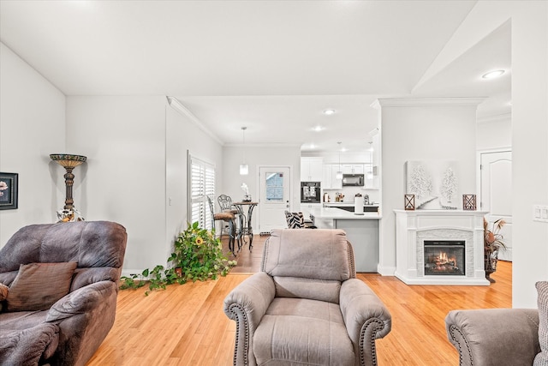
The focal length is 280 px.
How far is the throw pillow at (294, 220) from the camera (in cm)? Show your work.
Endpoints: (285, 219), (304, 219)
Physical size ≈ 28.9 cm
Size in pixels = 304 - 285 = 19 px
Distance from the camera = focal length × physical size / size in pixels = 280 × 28.9 / 19 = 425.9 cm
